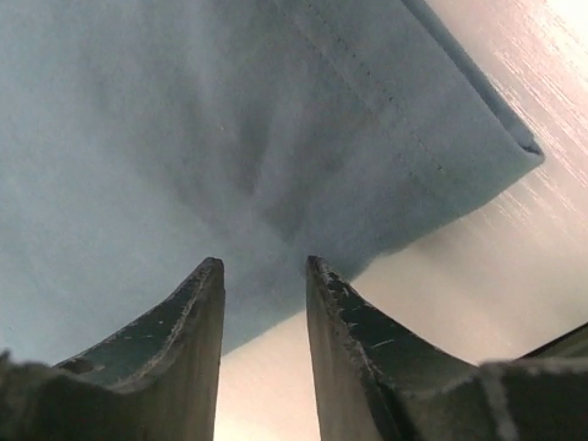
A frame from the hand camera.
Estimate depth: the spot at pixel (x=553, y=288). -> Approximately 5.6 in
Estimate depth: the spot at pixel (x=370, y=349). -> Approximately 3.3 in
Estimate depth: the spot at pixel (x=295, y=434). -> Approximately 7.5 in
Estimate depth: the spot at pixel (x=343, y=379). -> Approximately 3.0 in
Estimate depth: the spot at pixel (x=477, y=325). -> Approximately 6.0 in
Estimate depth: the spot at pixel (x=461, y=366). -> Approximately 3.1 in
